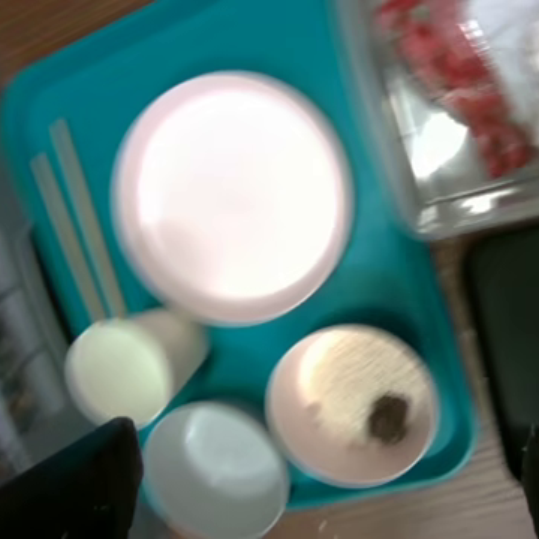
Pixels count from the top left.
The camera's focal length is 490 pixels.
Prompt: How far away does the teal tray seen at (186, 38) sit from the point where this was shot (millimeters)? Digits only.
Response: 370

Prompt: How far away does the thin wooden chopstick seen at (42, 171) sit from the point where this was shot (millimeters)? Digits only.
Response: 410

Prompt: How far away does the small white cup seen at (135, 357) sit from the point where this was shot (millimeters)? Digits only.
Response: 328

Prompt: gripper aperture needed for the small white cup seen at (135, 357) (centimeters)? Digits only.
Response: 9.4

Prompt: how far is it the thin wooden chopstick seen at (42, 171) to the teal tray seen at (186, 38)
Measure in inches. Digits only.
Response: 6.6

